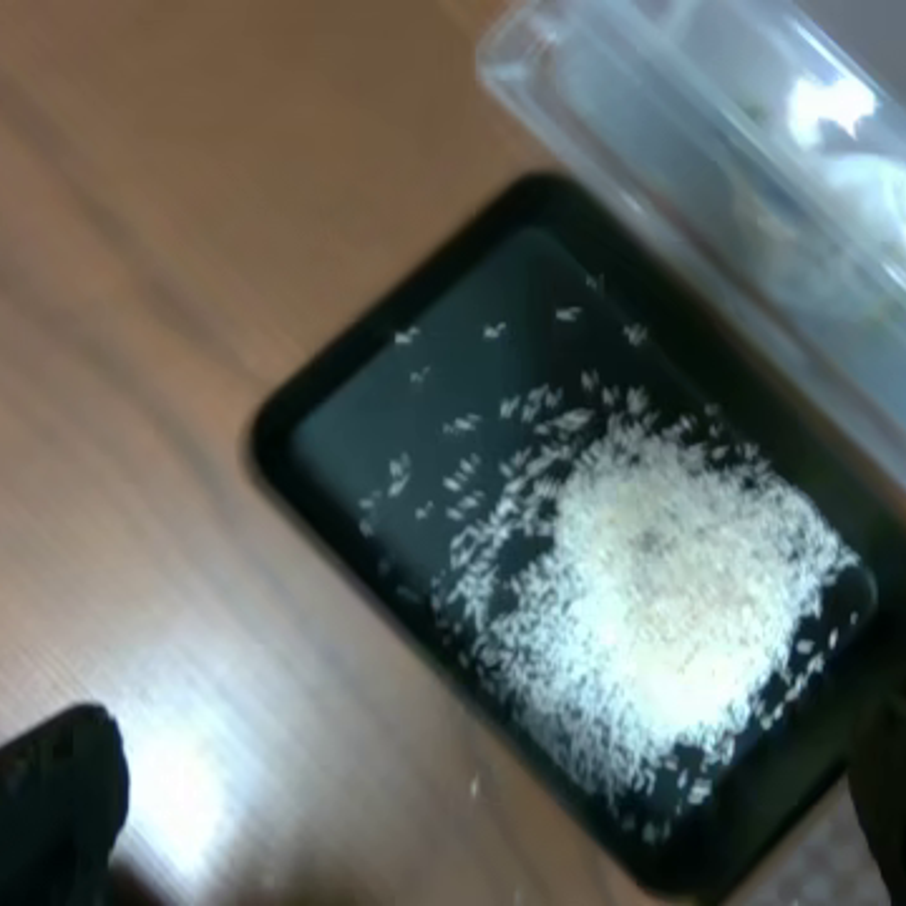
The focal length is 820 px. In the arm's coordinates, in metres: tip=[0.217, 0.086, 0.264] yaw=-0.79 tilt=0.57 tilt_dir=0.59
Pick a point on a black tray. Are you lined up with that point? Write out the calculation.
Black tray: pixel (544, 260)
Spot straight below the gripper: (402, 591)
Error right in the picture ≈ 0.063 m
Error up in the picture ≈ 0.154 m
Picture right, in the arm's axes = (cos(yaw), sin(yaw)) = (cos(-0.79), sin(-0.79)) = (0.704, -0.710)
Picture up, in the arm's axes = (-sin(yaw), cos(yaw)) = (0.710, 0.704)
Move = error right * picture right + error up * picture up = 0.063 * (0.704, -0.710) + 0.154 * (0.710, 0.704) = (0.154, 0.064) m
Target = tip + move = (0.217, 0.086) + (0.154, 0.064) = (0.371, 0.150) m
Distance to move = sqrt(0.154^2 + 0.064^2) = 0.167 m
Lined up (within 0.02 m)? 0.167 >= 0.02, so no
